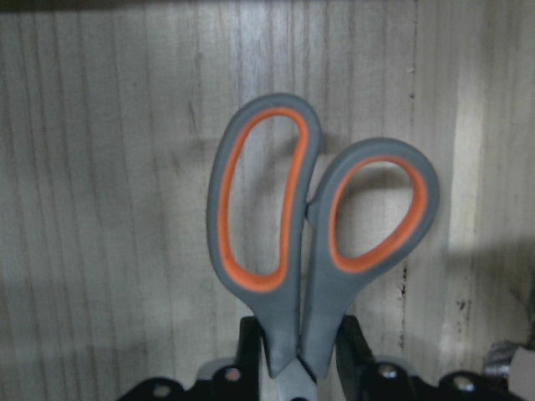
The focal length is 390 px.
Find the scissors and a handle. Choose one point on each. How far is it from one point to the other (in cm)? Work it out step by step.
Scissors: pixel (298, 352), depth: about 13.9 cm
Handle: pixel (270, 294), depth: about 13.5 cm
Difference in the image plane: about 2.4 cm
Depth difference = 13.9 - 13.5 = 0.4 cm
Distance = sqrt(difference in the image plane^2 + depth difference^2) = sqrt(2.4^2 + 0.4^2) = 2.4 cm
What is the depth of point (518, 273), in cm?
11.2
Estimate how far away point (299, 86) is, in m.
0.16
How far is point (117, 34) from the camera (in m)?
0.16
